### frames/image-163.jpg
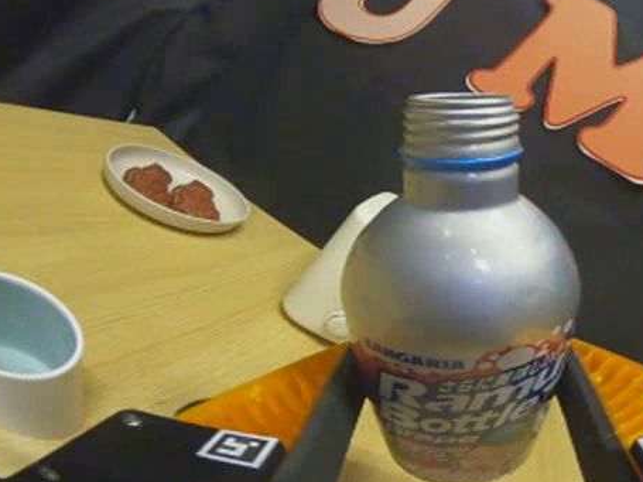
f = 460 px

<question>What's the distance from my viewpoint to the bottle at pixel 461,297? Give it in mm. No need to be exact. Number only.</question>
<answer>98</answer>
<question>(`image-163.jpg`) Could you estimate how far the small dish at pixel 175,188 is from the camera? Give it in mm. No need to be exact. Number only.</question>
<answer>546</answer>
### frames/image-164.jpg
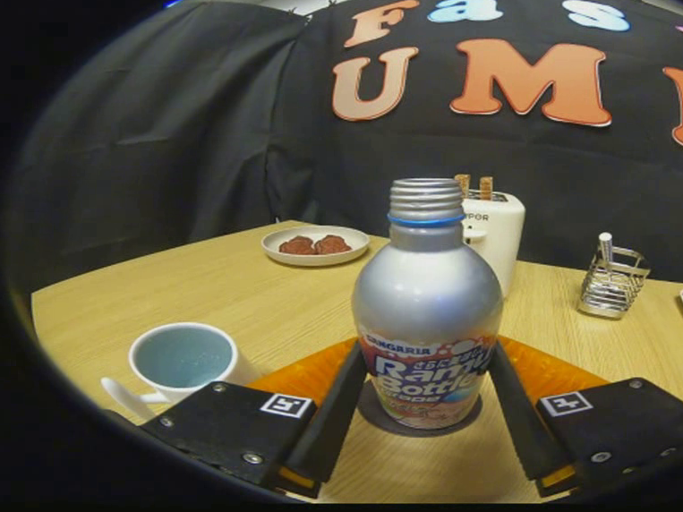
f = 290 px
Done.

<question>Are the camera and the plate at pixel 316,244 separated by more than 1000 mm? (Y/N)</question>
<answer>N.</answer>
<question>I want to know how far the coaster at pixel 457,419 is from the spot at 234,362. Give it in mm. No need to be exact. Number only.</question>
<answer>129</answer>
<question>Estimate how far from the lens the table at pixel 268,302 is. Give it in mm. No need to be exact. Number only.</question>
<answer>372</answer>
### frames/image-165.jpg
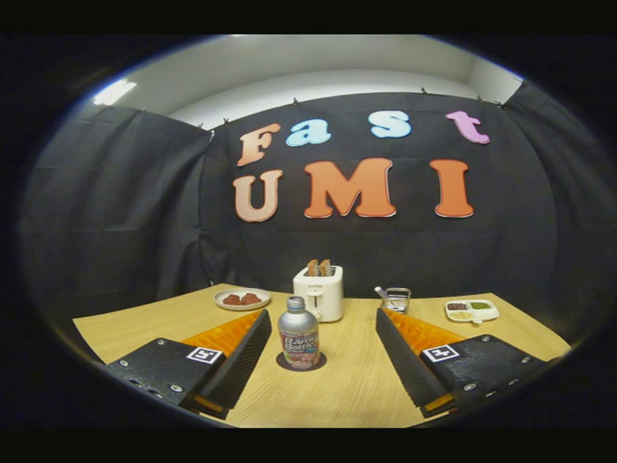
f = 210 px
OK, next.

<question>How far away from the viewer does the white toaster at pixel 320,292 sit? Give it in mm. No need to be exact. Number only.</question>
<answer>510</answer>
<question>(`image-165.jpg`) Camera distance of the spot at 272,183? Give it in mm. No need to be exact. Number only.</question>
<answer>889</answer>
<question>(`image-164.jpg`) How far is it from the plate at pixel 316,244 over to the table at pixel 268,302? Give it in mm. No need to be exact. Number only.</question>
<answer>182</answer>
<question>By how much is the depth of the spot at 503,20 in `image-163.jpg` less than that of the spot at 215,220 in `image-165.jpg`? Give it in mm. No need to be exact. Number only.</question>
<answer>452</answer>
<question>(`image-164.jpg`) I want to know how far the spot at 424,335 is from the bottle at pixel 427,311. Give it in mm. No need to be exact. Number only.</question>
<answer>11</answer>
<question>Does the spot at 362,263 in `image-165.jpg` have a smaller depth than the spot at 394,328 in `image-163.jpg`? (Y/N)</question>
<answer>N.</answer>
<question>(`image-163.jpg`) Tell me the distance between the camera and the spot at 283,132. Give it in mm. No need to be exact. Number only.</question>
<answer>753</answer>
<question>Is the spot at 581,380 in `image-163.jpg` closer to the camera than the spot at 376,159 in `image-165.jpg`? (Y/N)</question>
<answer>Y.</answer>
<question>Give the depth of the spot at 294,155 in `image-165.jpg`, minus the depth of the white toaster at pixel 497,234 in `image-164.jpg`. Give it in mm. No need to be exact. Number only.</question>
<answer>519</answer>
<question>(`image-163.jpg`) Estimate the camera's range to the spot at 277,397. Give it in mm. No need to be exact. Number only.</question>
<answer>121</answer>
